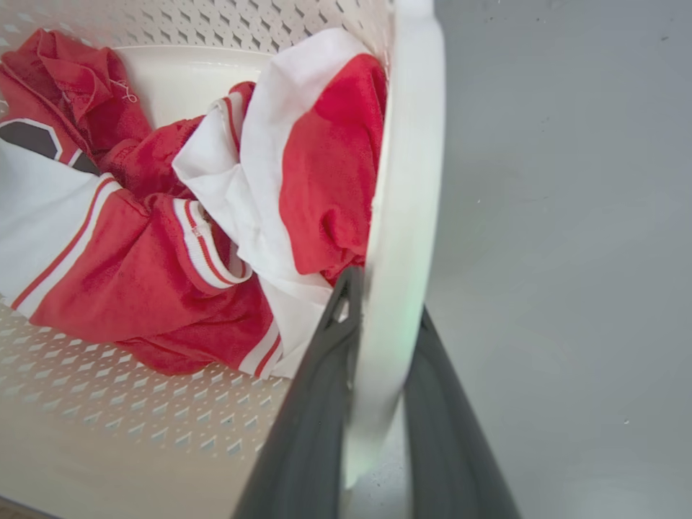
Between the surface at 464,313 and the surface at 130,398, how far is it, in cm?
Answer: It's about 20.8 centimetres.
Need the farther of the surface at 511,65 and the surface at 464,313 from the camera.
Answer: I'd go with the surface at 464,313.
Can you tell how far the surface at 130,398 is from the camera, in cm?
Answer: 19.5 centimetres or so.
Quick one: depth of the surface at 613,414, in cm?
Answer: The camera is 23.4 centimetres from the surface at 613,414.
Find the depth of the surface at 457,239. Measure in cm.
Answer: Estimated at 23.9 centimetres.
how far away is the surface at 476,273 from the camera in this shot
Measure in cm.
Answer: Approximately 24.0 centimetres.
